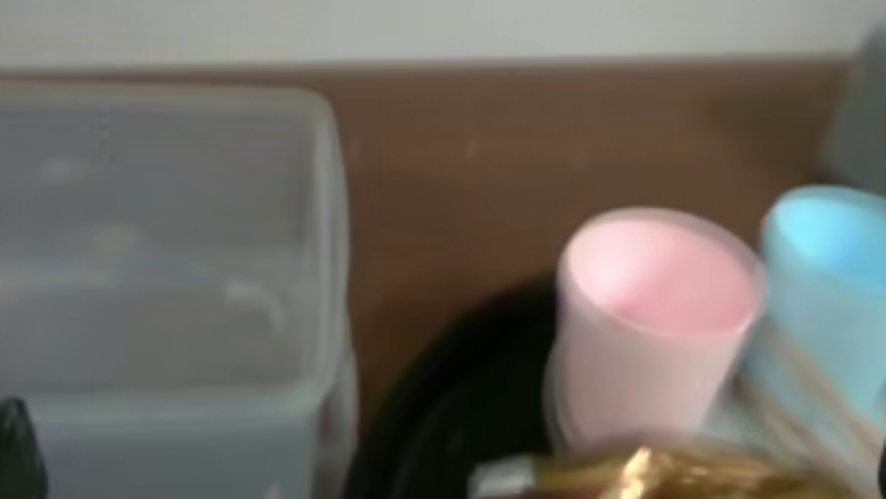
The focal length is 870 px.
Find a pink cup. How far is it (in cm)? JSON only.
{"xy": [660, 276], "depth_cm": 37.1}
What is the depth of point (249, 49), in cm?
65.0
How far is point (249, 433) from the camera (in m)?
0.25
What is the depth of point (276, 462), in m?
0.27
